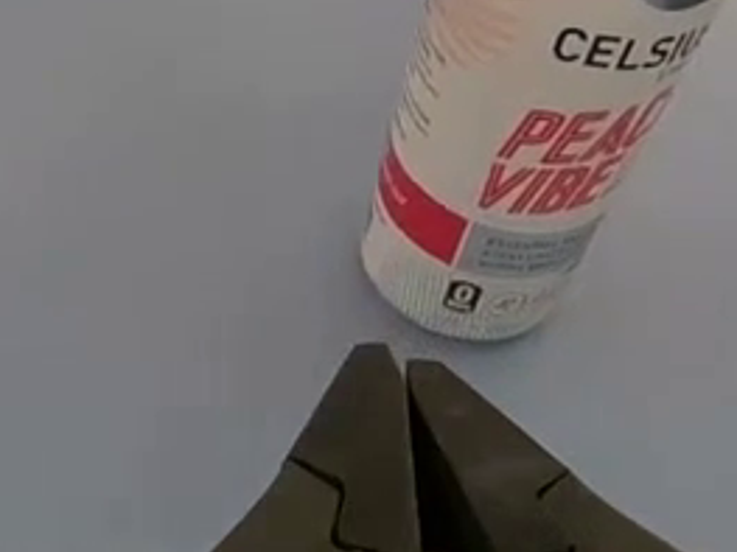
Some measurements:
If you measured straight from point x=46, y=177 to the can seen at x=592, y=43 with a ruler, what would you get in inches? 6.3 inches
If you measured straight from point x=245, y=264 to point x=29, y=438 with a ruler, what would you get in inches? 2.8 inches
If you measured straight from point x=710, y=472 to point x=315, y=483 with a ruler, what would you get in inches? 7.3 inches
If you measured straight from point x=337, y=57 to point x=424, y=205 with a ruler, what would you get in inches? 4.7 inches
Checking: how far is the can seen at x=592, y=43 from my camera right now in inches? 6.2 inches
